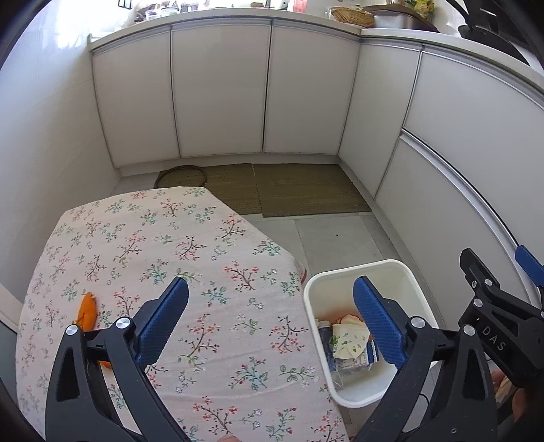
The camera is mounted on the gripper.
the point at (418, 373) camera distance: 4 centimetres.
depth at the point at (375, 283): 36 centimetres.
the point at (161, 58) distance from viewpoint: 56 centimetres.
depth of the point at (377, 150): 71 centimetres.
camera depth of the point at (138, 164): 90 centimetres.
distant one of the point at (106, 284), the point at (319, 264): The point at (319, 264).
